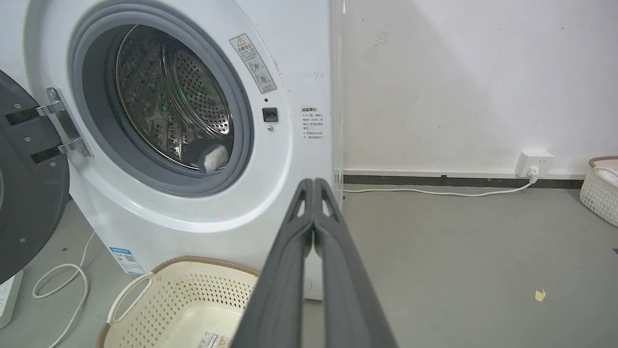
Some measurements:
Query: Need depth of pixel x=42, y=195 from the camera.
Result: Approximately 42 cm.
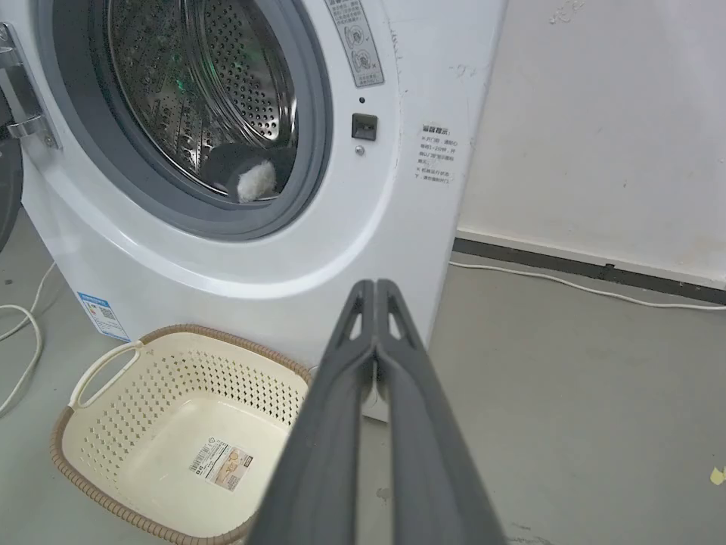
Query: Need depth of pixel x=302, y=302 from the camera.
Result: Approximately 46 cm.
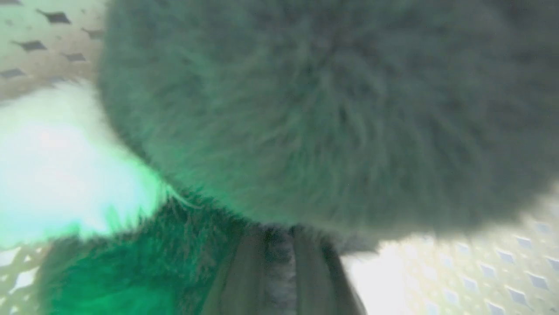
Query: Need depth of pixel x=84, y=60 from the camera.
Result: Approximately 9 cm.
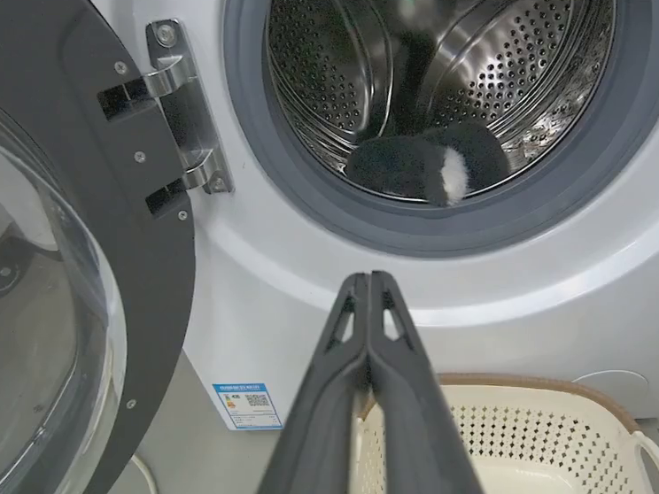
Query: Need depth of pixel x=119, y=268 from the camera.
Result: Approximately 31 cm.
